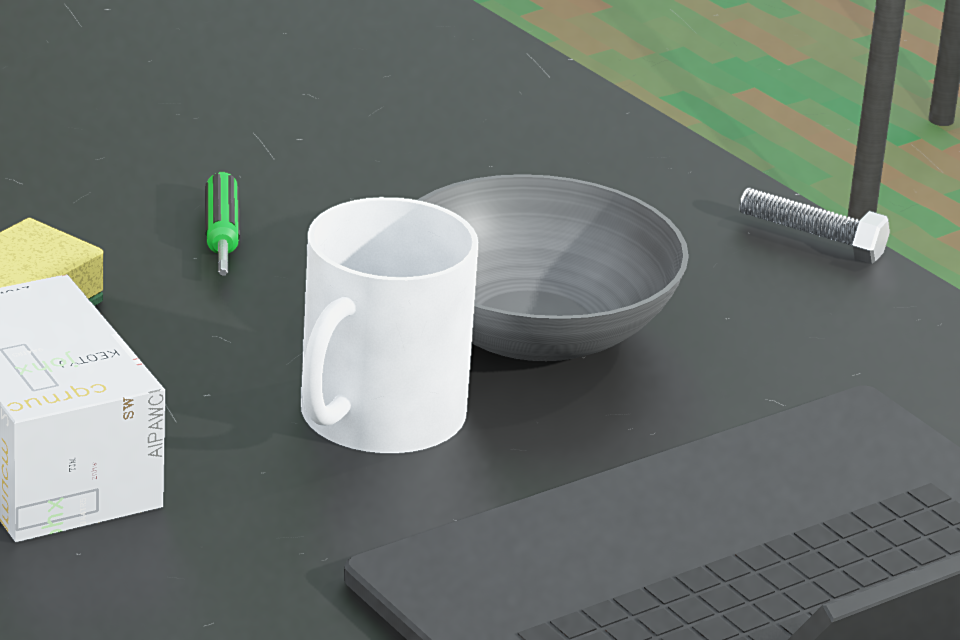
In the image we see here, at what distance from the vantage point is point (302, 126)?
2.079 m

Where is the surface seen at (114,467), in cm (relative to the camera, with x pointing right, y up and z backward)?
(-18.1, -7.3, -167.9)

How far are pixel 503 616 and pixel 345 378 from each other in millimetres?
186

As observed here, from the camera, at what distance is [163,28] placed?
2186 millimetres

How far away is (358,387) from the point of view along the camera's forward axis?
1.746 metres

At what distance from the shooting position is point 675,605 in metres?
1.638

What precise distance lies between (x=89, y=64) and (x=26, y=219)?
26.9 cm

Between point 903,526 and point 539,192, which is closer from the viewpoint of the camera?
point 903,526

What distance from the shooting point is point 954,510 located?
1.727 meters

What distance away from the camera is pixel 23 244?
1.862 m

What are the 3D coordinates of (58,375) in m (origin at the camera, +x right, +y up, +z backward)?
(-0.208, -0.027, -1.676)

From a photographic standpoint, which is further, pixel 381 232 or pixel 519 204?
pixel 519 204

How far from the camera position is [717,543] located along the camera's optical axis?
1689mm

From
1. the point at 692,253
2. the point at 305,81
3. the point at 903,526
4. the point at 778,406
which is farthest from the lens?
the point at 305,81

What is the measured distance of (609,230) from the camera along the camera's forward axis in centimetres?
192.1

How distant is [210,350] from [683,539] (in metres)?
0.306

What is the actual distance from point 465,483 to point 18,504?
0.768 feet
